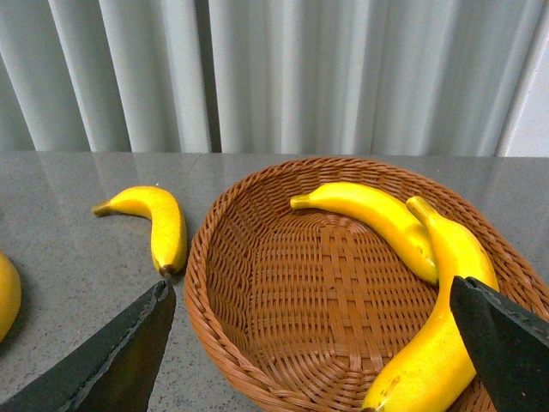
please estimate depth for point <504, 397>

I'd estimate 8.1cm.

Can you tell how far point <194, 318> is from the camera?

Depth: 21.3cm.

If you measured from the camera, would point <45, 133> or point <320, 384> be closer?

That's point <320, 384>.

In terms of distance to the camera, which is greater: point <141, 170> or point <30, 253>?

Point <141, 170>, by depth.

